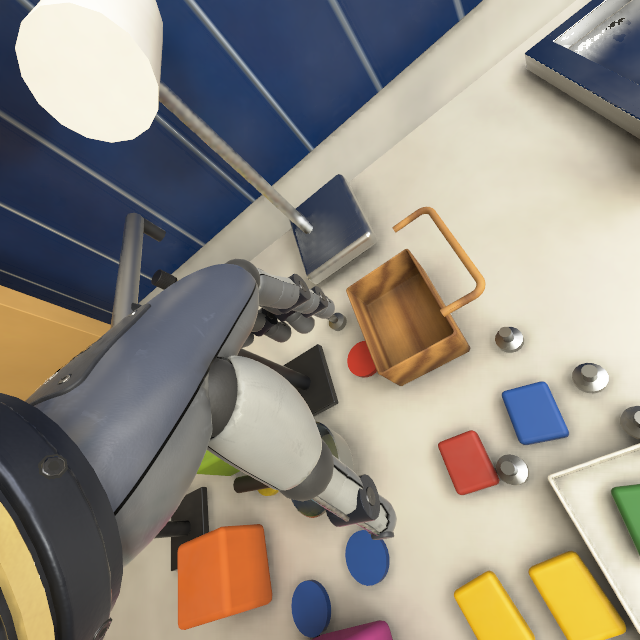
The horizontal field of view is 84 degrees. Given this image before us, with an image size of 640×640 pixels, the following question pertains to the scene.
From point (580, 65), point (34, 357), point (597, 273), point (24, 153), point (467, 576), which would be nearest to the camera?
point (467, 576)

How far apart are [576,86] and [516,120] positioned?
74 mm

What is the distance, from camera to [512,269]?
1.405 ft

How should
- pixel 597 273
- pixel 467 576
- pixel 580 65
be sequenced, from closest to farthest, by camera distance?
pixel 467 576 → pixel 597 273 → pixel 580 65

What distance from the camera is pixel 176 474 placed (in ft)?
0.250

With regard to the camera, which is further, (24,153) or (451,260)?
(24,153)

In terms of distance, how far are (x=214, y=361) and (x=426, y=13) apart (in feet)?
2.657

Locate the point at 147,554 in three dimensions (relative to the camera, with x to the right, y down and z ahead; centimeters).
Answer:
(-29.7, 40.4, 60.9)

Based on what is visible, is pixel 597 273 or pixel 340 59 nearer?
pixel 597 273

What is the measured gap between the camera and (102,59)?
11.59 inches

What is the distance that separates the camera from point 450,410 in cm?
40.9

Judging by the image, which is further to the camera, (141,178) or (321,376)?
(141,178)

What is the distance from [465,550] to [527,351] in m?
0.213

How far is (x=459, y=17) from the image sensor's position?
65.5cm

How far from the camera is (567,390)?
0.351m

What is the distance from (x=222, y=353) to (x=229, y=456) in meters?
0.029

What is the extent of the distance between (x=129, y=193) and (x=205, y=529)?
0.675 meters

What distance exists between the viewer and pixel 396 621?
36.2 cm

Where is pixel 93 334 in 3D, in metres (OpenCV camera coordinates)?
(-0.457, 0.029, 0.714)

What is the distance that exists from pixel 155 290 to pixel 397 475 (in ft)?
2.800

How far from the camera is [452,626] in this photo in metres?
0.334

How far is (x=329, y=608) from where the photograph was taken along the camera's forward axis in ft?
1.315

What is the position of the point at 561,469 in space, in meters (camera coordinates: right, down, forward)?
(0.226, 0.140, 0.331)
